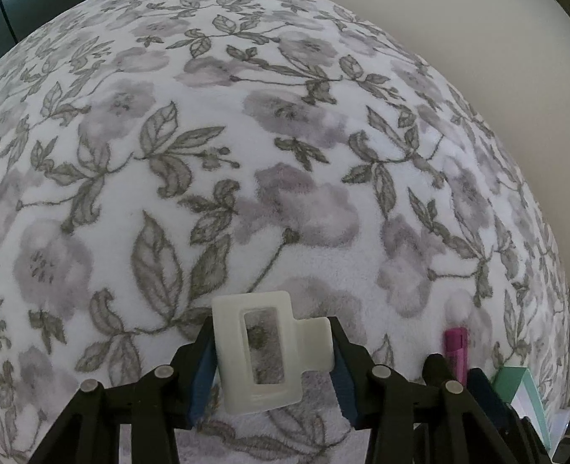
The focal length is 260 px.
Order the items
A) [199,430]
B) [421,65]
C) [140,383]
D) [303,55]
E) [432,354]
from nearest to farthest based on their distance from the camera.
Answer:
[140,383] → [199,430] → [432,354] → [303,55] → [421,65]

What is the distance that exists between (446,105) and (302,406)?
1.113 ft

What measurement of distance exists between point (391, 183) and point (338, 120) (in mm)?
60

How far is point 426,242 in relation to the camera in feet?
0.54

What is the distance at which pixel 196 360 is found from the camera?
3.00 inches

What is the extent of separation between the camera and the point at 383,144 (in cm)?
18.2

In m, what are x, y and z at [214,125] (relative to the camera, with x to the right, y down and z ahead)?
(-0.046, -0.073, 0.158)

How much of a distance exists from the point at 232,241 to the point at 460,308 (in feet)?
0.56

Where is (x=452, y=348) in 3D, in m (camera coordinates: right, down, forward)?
(0.117, 0.076, 0.136)

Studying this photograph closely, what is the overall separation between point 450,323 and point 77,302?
0.789 feet

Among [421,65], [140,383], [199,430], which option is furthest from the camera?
[421,65]

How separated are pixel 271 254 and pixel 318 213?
0.125 ft

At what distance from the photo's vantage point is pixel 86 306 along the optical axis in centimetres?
10.5

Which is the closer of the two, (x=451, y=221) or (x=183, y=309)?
(x=183, y=309)

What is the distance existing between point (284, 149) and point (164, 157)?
3.01 inches

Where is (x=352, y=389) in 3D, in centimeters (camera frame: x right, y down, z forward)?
(2.2, 4.8, 6.8)

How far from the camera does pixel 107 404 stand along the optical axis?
5.3 cm

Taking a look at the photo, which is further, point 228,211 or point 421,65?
point 421,65

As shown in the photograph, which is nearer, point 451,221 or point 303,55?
point 451,221

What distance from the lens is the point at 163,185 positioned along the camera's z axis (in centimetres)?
13.7

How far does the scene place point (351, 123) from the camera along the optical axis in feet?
0.59

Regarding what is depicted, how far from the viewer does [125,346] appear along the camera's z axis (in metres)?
0.10

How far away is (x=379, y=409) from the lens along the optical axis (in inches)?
2.29
